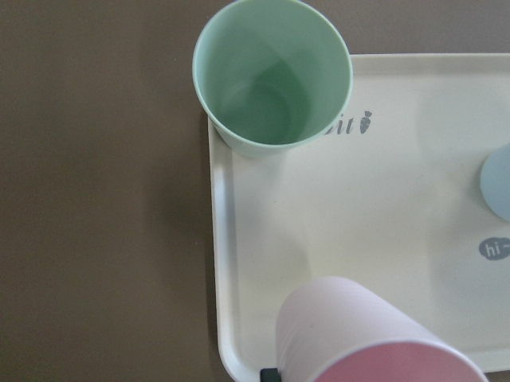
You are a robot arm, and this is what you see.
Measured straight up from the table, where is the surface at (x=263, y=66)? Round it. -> 2 cm
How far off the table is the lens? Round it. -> 26 cm
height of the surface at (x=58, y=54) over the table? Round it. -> 0 cm
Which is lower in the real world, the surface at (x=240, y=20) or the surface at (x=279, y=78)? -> The surface at (x=279, y=78)
